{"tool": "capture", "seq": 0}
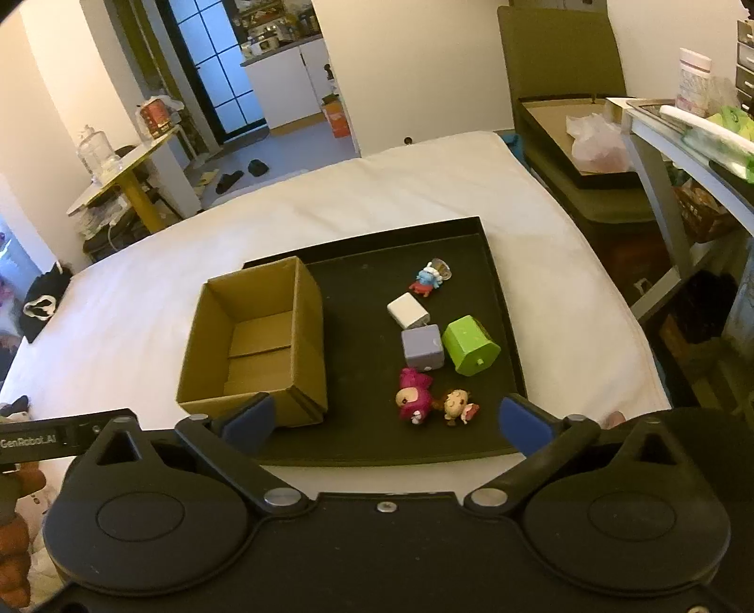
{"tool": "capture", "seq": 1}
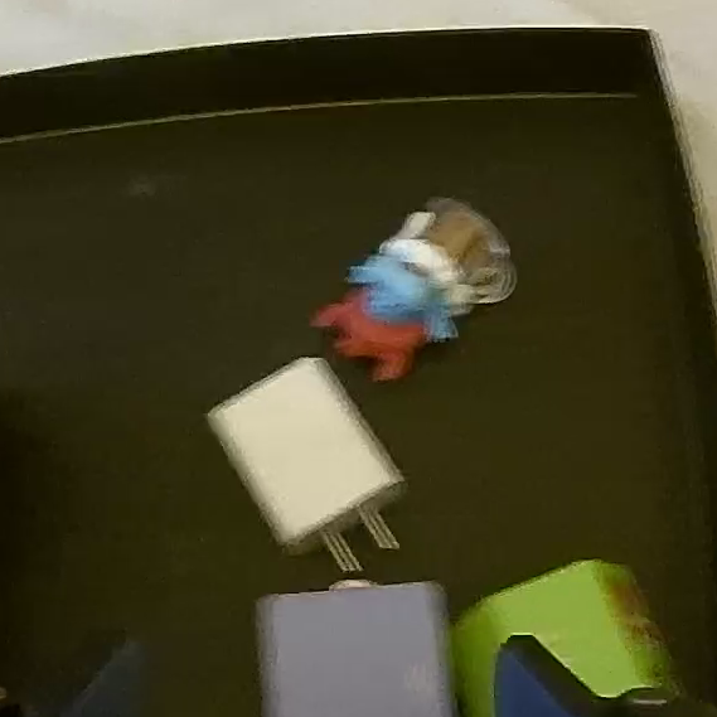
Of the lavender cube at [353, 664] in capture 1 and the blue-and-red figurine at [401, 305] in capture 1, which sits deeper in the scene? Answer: blue-and-red figurine
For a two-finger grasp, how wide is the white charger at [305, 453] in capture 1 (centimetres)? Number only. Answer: 3.9
